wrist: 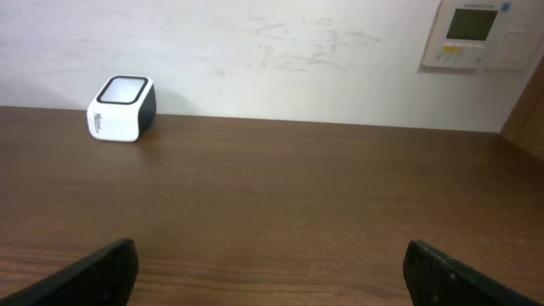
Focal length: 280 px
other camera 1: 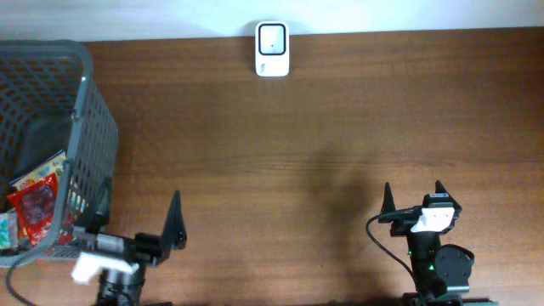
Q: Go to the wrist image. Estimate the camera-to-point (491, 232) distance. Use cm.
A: 35.8
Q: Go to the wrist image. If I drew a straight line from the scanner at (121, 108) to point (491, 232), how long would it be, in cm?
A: 59.0
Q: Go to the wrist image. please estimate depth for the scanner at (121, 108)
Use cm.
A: 48.0
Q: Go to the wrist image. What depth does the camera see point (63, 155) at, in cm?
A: 45.1
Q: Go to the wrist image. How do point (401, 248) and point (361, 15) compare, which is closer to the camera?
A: point (401, 248)
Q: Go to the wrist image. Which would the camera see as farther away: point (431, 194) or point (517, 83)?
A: point (517, 83)
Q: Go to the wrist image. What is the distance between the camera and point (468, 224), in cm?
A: 36.8
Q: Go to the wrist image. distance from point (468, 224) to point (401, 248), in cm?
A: 12.1
